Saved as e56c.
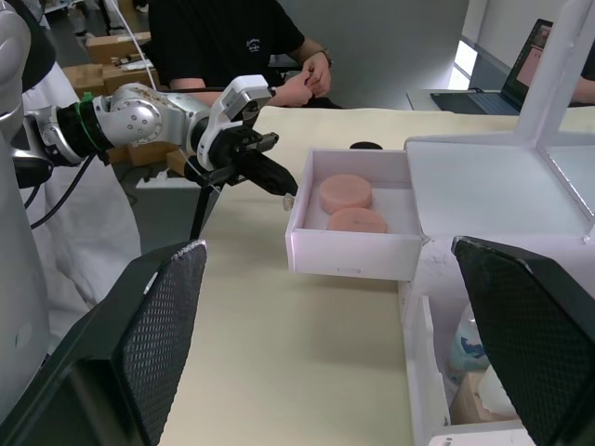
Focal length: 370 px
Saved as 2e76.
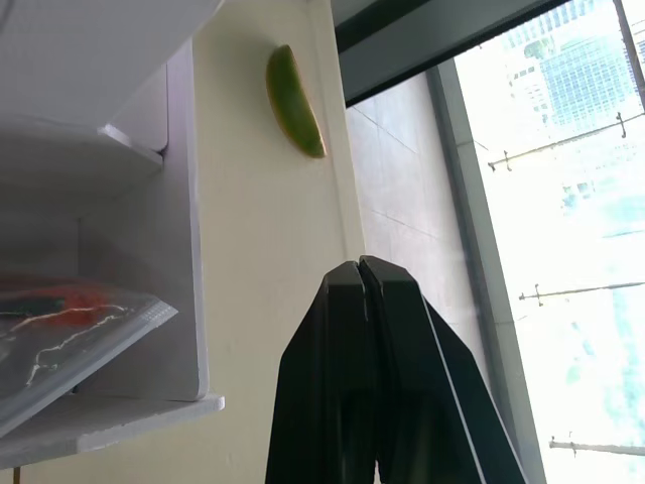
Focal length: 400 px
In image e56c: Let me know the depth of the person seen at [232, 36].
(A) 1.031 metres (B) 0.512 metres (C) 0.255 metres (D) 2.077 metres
A

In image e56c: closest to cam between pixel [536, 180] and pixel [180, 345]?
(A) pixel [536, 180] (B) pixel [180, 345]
B

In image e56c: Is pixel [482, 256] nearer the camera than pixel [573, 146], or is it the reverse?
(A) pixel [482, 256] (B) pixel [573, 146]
A

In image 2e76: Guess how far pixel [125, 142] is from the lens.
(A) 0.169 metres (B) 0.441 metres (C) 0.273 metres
A

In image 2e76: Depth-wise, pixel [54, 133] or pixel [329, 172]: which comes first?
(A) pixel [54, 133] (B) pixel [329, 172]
A

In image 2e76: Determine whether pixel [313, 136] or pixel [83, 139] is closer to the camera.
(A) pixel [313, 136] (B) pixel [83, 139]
B

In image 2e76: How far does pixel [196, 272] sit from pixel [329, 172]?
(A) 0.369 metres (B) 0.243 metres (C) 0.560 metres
A

